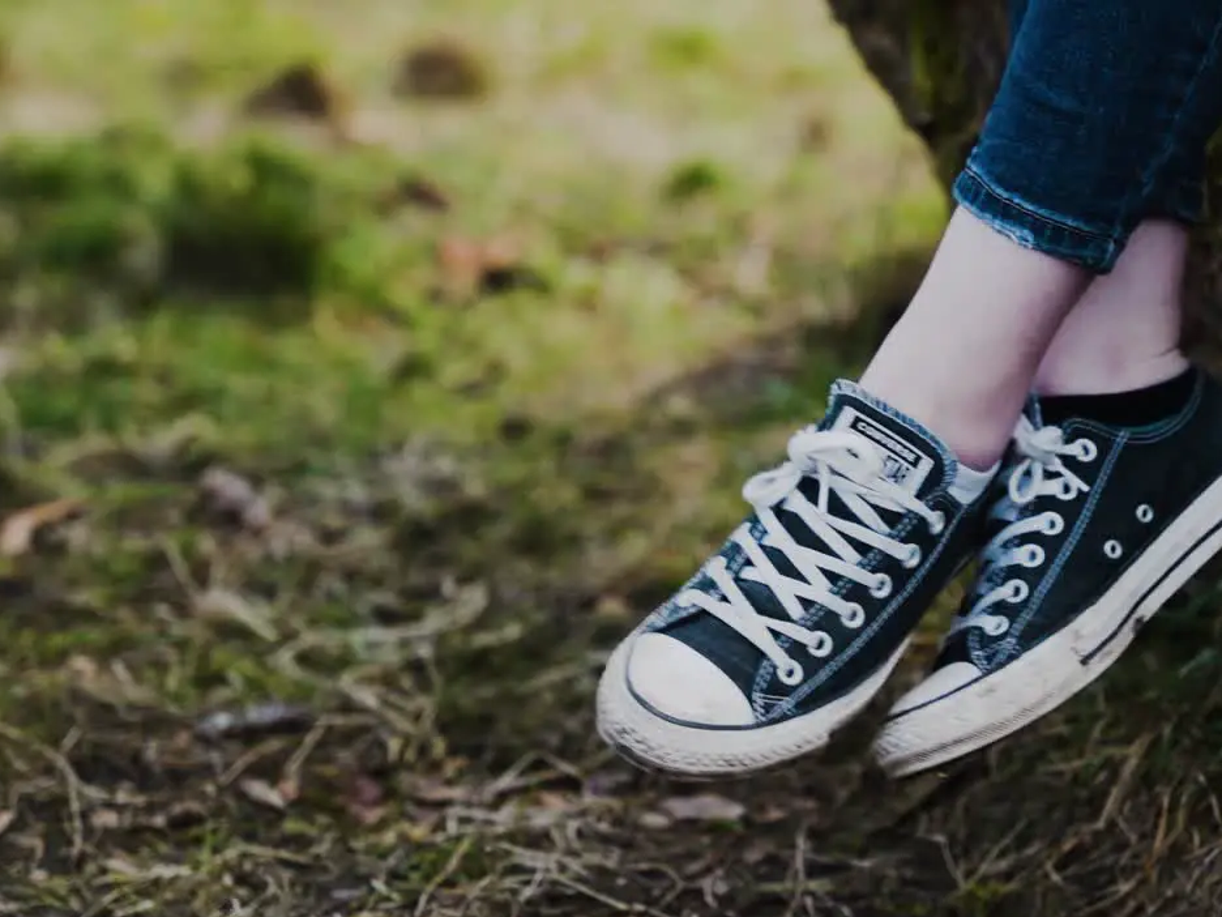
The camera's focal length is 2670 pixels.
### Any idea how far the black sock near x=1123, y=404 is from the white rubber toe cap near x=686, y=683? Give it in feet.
about 0.9ft

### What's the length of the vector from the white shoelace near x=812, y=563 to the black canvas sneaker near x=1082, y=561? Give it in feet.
about 0.4ft

